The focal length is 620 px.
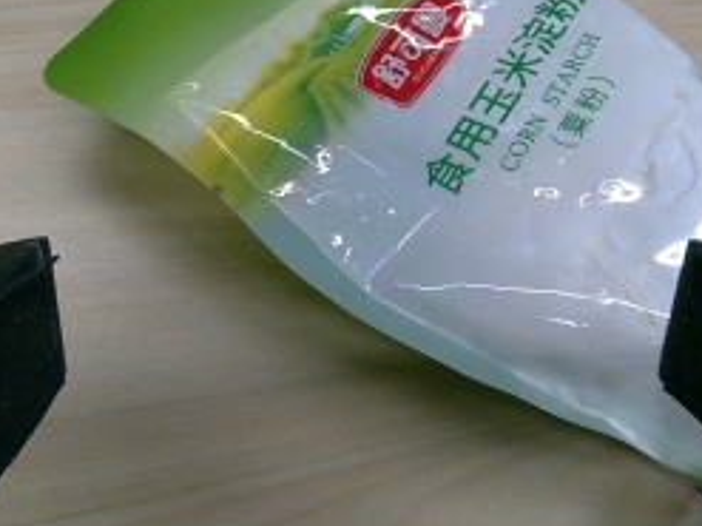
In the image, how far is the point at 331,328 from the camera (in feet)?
0.525

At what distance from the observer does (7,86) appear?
6.44 inches

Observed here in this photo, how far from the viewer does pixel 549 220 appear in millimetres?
149

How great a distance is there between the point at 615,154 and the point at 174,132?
10.5 cm

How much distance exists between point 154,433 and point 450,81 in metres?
0.116

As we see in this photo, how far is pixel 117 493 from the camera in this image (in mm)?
136

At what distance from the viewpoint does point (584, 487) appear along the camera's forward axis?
160 millimetres

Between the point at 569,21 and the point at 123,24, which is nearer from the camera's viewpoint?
the point at 123,24

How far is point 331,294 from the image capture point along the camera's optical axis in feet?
0.462

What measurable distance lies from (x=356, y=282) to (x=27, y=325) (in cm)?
7.9

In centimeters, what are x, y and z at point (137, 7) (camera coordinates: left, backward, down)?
(5.3, -15.1, -6.4)

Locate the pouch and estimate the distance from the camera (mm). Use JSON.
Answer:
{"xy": [510, 186], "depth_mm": 152}

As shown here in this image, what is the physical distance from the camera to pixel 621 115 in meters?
0.156

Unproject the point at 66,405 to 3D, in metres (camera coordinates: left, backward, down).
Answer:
(0.066, -0.140, 0.033)

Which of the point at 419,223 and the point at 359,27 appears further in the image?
the point at 359,27

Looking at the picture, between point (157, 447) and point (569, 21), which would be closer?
point (157, 447)

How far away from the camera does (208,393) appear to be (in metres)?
0.148

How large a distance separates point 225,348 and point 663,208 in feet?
0.358
